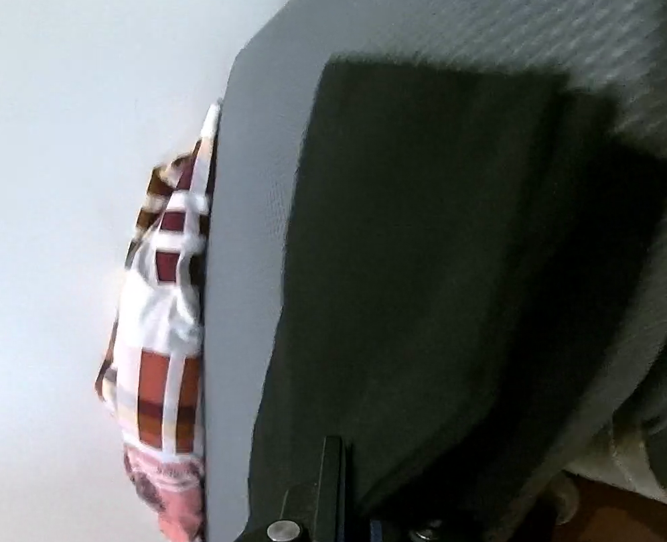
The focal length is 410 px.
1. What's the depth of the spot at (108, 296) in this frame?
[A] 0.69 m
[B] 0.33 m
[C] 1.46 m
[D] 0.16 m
A
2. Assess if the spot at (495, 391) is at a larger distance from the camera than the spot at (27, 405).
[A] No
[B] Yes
A
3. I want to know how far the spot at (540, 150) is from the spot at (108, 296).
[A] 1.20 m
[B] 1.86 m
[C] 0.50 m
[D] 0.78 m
D
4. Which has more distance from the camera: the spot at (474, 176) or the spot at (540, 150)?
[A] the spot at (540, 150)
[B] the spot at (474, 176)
B
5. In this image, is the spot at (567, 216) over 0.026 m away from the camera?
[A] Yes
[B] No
A
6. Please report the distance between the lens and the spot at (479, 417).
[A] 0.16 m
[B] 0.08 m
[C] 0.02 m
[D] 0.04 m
B
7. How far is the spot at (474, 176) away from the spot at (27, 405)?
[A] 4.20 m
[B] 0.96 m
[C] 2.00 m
B
